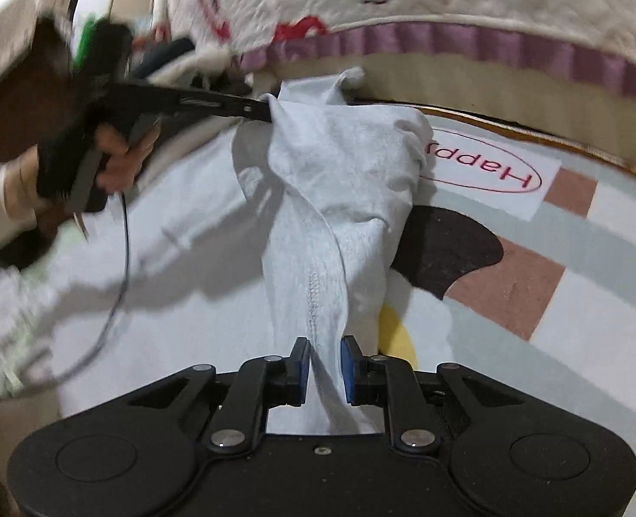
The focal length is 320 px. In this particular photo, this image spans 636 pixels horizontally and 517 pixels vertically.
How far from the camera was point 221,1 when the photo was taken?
1.646ft

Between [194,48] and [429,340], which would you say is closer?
[429,340]

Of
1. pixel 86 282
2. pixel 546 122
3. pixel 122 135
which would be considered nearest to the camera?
pixel 122 135

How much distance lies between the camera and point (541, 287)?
18.4 cm

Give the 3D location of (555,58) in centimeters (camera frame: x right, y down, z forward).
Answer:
(24.7, -21.2, 21.5)

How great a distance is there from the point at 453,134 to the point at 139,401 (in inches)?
15.16

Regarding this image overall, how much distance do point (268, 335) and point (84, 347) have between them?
29.4cm

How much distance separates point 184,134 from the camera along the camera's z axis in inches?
23.12

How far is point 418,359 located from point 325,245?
0.308ft

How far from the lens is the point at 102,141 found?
8.19 inches

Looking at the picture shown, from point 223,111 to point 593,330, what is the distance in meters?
0.315

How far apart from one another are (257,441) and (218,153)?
1.871ft

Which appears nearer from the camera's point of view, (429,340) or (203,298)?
(429,340)

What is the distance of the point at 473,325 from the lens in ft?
0.622

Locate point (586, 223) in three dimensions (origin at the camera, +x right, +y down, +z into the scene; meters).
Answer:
(0.221, -0.031, 0.194)

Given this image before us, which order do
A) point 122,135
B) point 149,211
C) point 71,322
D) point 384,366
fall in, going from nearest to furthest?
point 384,366, point 122,135, point 71,322, point 149,211

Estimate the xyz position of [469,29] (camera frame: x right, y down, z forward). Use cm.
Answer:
(17.3, -26.6, 26.9)

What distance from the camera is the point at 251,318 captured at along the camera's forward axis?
26.5 centimetres

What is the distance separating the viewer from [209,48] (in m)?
0.558

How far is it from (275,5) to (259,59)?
153 millimetres

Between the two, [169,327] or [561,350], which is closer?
[561,350]

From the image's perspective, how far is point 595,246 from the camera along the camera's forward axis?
0.589 ft

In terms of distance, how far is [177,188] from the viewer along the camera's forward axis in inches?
20.63
